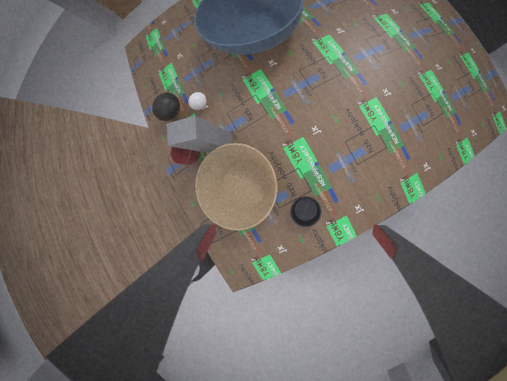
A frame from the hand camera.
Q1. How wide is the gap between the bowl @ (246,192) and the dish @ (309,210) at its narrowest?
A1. around 41 millimetres

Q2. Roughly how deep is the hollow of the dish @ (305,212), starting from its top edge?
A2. around 23 millimetres

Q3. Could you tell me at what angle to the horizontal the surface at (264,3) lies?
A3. around 45°

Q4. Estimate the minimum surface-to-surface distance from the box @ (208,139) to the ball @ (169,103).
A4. around 92 millimetres

